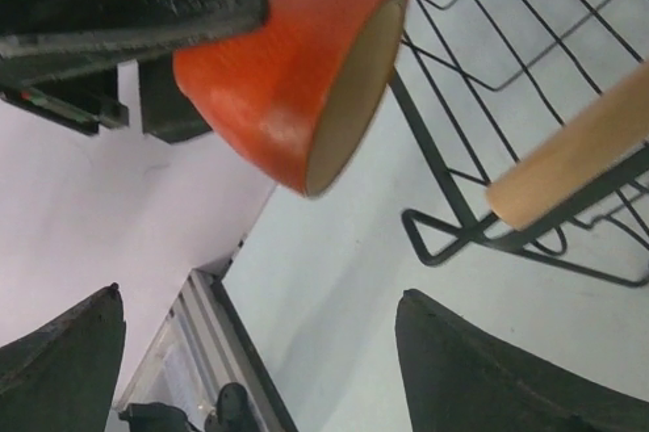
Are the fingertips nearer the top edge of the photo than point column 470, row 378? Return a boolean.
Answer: true
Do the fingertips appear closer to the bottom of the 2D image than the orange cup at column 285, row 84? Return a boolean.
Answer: true
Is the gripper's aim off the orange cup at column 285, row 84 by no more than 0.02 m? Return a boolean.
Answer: false
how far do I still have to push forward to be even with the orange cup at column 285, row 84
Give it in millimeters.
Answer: 42
